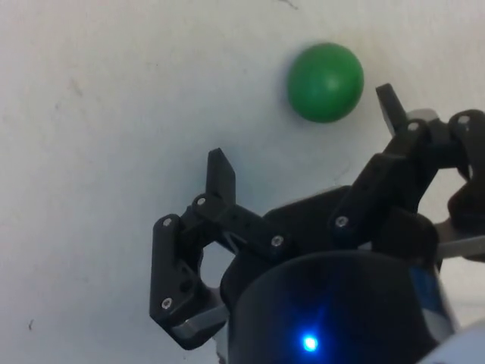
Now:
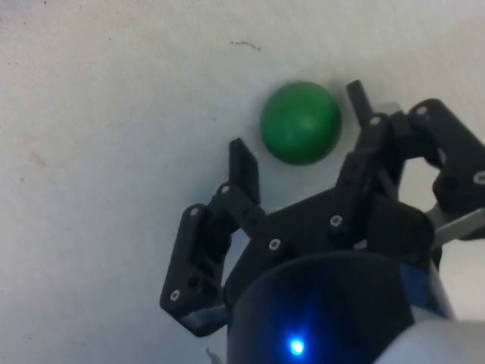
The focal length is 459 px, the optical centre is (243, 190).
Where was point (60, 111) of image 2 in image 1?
[103, 43]
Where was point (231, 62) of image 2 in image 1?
[269, 17]
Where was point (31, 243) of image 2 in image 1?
[55, 170]
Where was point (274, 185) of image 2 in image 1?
[289, 144]
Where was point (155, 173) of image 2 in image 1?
[181, 117]
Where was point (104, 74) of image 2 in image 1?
[149, 13]
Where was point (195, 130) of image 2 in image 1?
[224, 79]
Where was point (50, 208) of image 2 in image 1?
[78, 138]
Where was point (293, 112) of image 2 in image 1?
[321, 71]
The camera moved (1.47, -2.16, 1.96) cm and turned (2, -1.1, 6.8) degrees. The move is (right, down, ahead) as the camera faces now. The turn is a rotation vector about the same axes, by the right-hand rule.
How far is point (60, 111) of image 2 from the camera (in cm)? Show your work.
Same point in image 1: (103, 43)
Lens distortion: small
Without the rotation = (103, 43) rotated by (-2, 1.1, -6.8) degrees = (99, 78)
Parallax in x = 99 - 60 = 39 px
Pixels from centre = 99 - 243 = -144 px
Depth = (focal length · move right - pixels from centre · move ahead) / parallax = (459 · 1.47 - (-144) · 1.96) / 39 = (674.73 - (-282.24)) / 39 = 956.97 / 39 = 24.5 cm
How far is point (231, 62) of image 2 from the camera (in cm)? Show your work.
Same point in image 1: (269, 17)
Lens distortion: small
Without the rotation = (269, 17) rotated by (-2, 1.1, -6.8) degrees = (258, 33)
Parallax in y = 33 - 62 = -29 px
Pixels from centre = 33 - 190 = -157 px
Depth = (focal length · move down - pixels from centre · move ahead) / parallax = (459 · (-2.16) - (-157) · 1.96) / (-29) = (-991.44 - (-307.72)) / (-29) = -683.72 / (-29) = 23.6 cm
